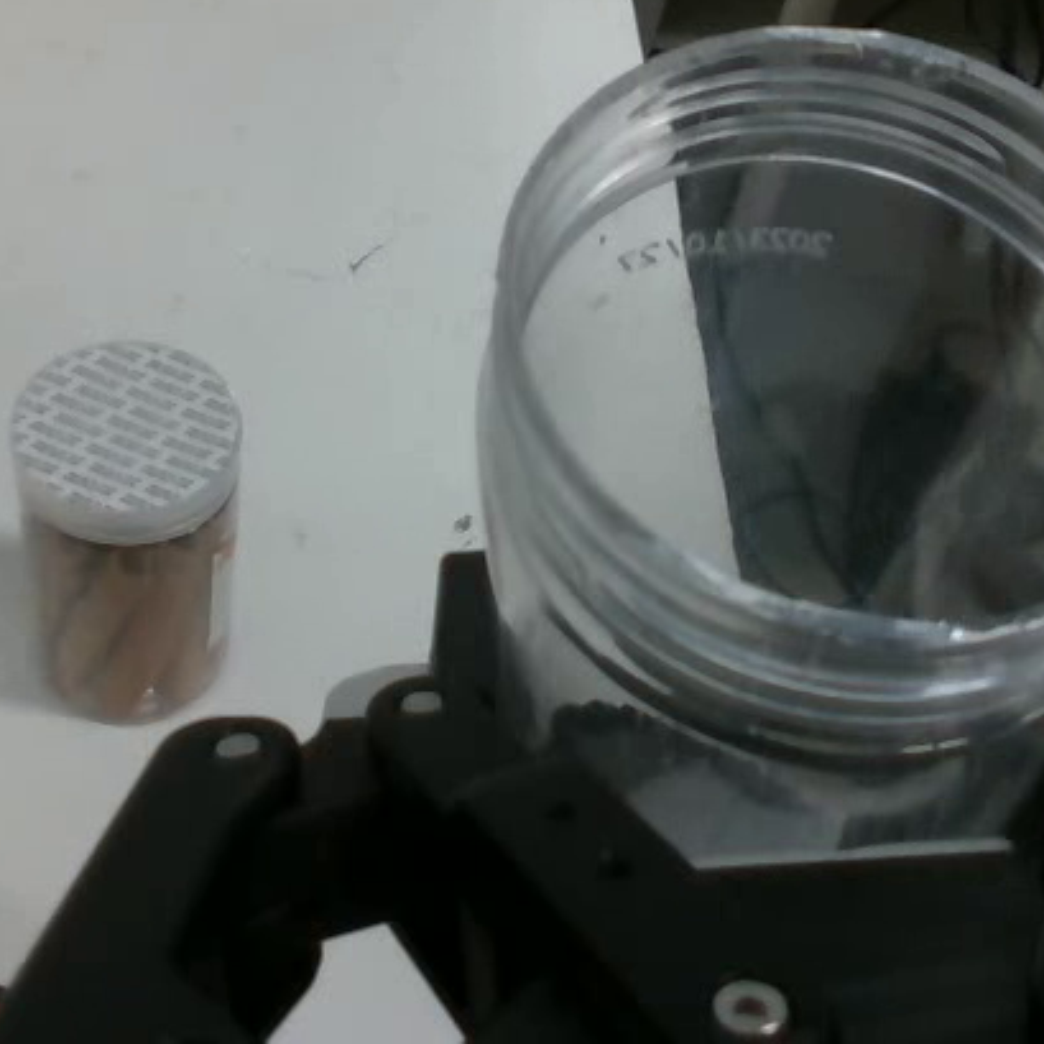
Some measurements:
**Question:** The white lid — how wide is it in reality?
**Answer:** It's about 2.4 inches across.

**Question:** How far away from the viewer does the white lid sit?
**Answer:** Maybe 17.1 inches.

